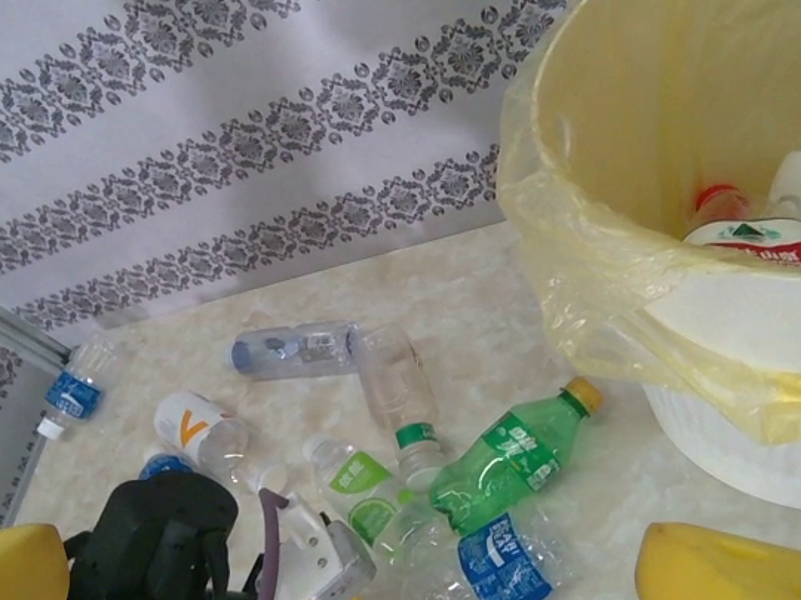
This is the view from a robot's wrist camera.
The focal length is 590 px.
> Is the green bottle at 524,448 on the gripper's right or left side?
right
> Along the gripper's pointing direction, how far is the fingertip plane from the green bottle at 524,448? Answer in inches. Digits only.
11.7
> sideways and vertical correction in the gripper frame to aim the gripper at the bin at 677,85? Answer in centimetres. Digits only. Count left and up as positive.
[-20.9, 5.4]
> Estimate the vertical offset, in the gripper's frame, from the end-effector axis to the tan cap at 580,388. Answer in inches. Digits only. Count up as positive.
-6.8
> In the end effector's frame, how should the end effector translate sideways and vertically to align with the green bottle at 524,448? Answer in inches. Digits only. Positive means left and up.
[-5.4, -8.0]
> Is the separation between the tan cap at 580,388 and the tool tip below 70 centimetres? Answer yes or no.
Yes
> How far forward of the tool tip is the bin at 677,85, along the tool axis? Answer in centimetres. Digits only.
32.9
